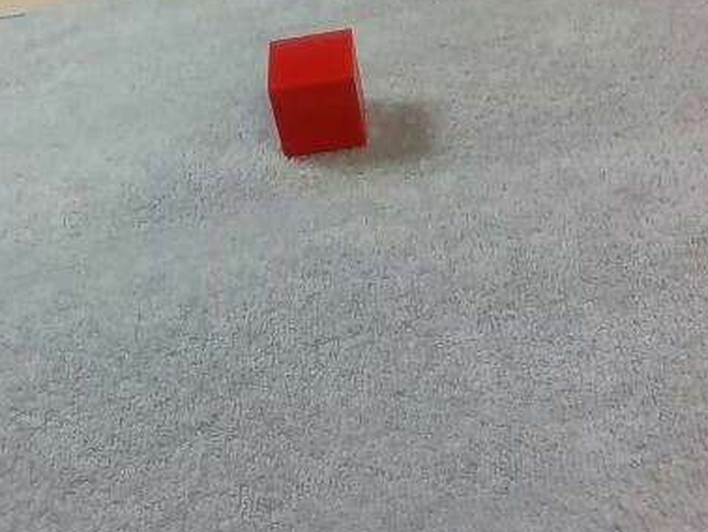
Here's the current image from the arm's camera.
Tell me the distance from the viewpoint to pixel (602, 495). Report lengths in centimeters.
36.6

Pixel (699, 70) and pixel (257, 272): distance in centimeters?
21.6

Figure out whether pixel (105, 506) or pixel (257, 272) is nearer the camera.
pixel (105, 506)

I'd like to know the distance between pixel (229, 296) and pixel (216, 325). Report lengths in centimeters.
1.6

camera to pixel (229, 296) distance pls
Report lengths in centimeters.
46.4

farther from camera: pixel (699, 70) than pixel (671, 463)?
Yes

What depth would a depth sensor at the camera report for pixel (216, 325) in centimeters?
45.3

